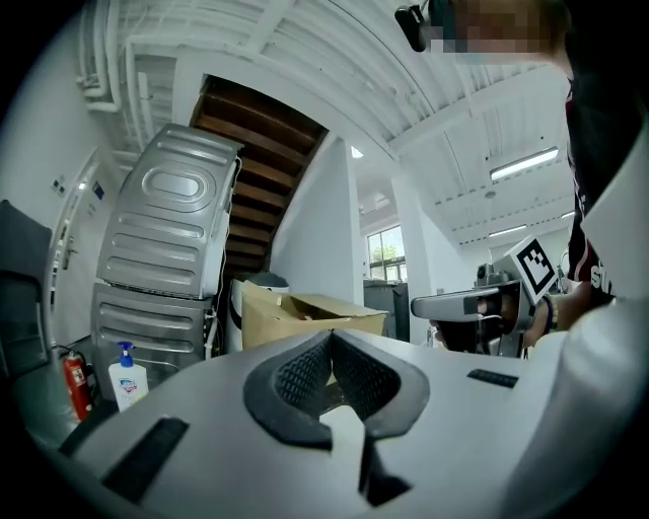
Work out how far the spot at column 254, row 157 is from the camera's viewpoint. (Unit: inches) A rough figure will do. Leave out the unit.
54

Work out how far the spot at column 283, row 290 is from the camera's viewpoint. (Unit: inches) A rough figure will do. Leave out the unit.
55

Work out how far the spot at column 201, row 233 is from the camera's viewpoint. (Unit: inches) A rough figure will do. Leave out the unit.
21

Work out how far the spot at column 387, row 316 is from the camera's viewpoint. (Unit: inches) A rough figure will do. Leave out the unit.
51

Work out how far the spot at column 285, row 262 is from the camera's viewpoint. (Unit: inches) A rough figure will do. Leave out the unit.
76

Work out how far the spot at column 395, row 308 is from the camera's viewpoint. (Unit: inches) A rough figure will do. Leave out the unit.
61

